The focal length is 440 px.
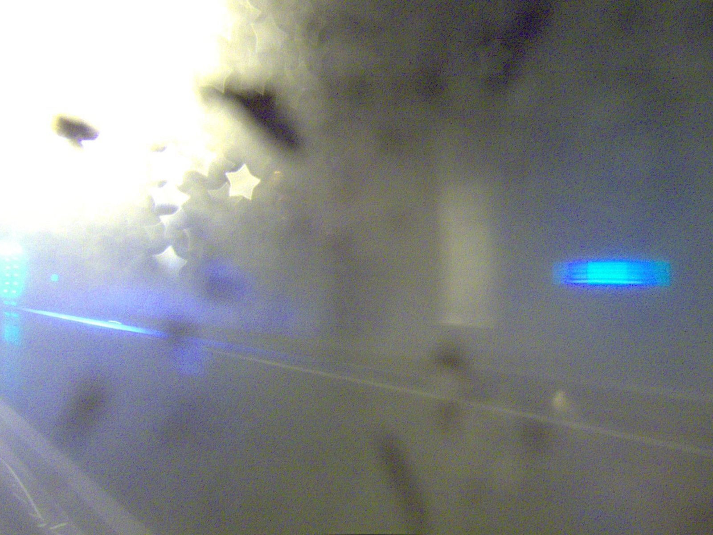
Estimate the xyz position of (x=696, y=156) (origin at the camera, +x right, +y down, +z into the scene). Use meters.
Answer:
(3.81, -1.21, 4.83)

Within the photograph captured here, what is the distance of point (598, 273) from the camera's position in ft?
18.1

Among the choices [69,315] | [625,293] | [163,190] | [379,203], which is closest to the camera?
[625,293]

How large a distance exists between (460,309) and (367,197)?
8.93 feet

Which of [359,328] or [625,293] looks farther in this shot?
[359,328]

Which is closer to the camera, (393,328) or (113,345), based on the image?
(393,328)

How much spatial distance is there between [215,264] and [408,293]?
6468 millimetres

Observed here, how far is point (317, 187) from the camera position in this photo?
913 cm

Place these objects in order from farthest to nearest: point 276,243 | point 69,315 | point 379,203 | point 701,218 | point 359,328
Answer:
point 69,315 > point 276,243 > point 359,328 > point 379,203 > point 701,218

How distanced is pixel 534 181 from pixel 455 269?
1755 mm

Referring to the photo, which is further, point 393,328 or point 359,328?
point 359,328

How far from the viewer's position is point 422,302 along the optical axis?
286 inches

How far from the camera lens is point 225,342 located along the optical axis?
11.1 metres

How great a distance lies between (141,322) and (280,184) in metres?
7.86

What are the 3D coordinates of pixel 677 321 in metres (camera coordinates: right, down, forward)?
(3.64, 0.59, 4.90)

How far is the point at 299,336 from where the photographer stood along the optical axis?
367 inches

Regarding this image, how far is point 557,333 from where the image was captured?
19.0 feet

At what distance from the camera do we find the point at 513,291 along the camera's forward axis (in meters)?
6.31

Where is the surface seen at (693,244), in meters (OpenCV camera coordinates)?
(3.82, -0.25, 4.89)

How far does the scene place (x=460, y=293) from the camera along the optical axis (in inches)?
270

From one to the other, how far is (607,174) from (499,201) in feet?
4.83

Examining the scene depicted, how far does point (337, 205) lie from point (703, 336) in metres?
6.13

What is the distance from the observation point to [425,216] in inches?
291
